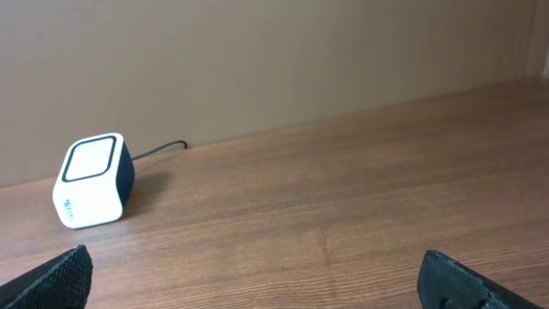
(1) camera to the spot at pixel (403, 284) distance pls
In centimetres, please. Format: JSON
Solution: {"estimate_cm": 30.1}
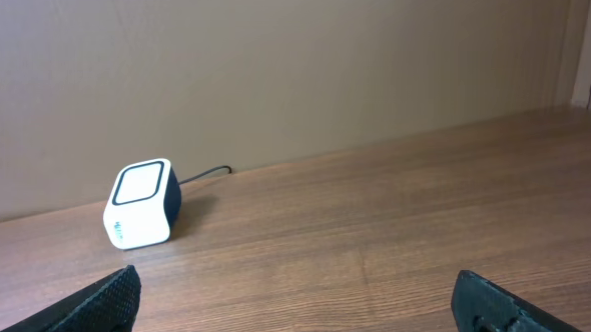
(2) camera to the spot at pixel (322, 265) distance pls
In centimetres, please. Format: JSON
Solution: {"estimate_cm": 36.1}
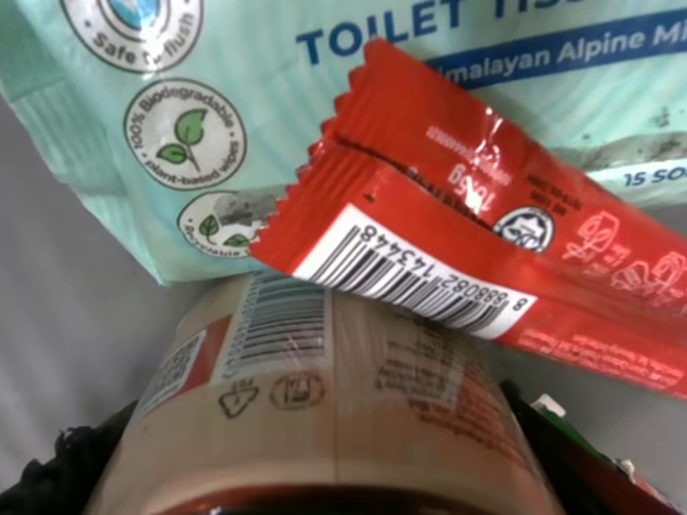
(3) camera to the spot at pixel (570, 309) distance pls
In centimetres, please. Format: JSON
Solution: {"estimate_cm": 6.8}
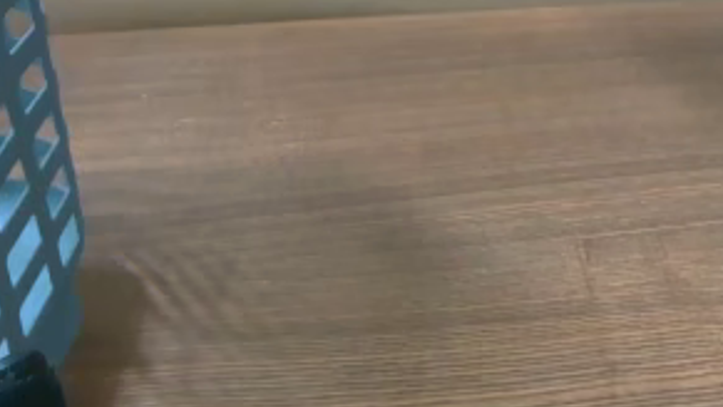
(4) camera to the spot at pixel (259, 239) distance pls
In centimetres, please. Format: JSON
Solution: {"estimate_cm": 40.7}
